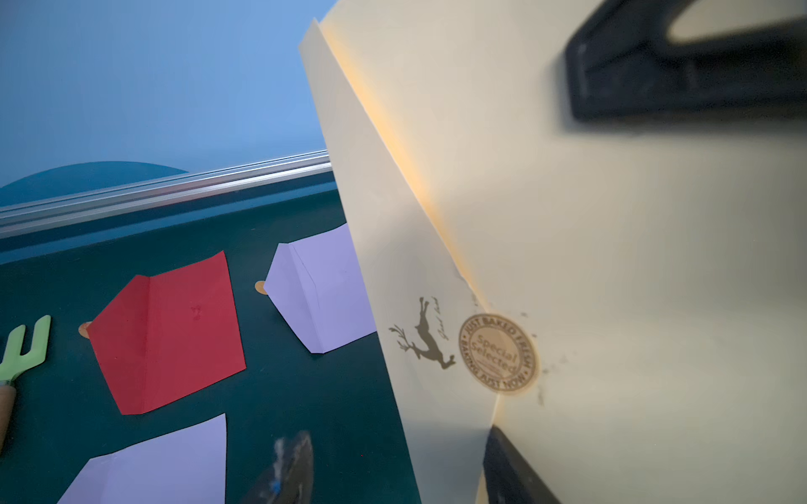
Along the direction of approach, how far does the paper @ (164, 334) lie ahead of the tips?
23.1 centimetres
Which way must you shift to be aligned with the paper @ (164, 334): left or right?
left
Relative to the hand, does the cream envelope @ (626, 237) fall on the left or right?
right
For alignment with the round gold seal @ (514, 370), how should the TCP move sideways and vertically in the tool frame?
right by 3.4 centimetres, up by 2.8 centimetres
